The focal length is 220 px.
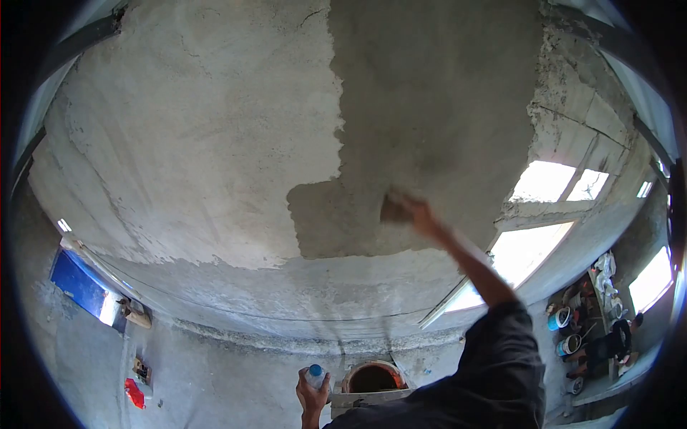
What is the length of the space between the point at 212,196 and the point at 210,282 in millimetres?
795

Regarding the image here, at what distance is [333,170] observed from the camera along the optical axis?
56.2cm

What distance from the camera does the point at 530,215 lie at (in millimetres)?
732

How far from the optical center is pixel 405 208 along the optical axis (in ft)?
1.59

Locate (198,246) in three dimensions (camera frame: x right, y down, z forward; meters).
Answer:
(-0.658, 0.143, 0.807)

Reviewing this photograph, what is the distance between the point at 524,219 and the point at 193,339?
3496 mm

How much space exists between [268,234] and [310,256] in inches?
8.10

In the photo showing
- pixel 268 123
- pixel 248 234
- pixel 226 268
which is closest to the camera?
pixel 268 123

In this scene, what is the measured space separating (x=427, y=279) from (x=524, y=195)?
652 millimetres

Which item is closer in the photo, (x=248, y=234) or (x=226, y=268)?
(x=248, y=234)

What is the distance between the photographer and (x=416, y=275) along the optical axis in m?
1.03

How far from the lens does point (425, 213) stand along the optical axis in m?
0.45

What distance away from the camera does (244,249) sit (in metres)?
0.83

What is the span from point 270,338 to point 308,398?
232.2cm

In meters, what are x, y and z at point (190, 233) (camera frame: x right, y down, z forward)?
(-0.650, 0.082, 0.745)

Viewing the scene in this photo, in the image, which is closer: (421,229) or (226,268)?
(421,229)

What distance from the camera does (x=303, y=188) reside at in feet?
1.97

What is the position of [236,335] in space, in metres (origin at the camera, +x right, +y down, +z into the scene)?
(-1.401, 1.536, 2.217)

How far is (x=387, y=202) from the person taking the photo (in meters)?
0.50

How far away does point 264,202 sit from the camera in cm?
63.9

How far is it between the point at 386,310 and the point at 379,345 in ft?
3.89

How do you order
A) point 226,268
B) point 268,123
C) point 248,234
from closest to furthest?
1. point 268,123
2. point 248,234
3. point 226,268
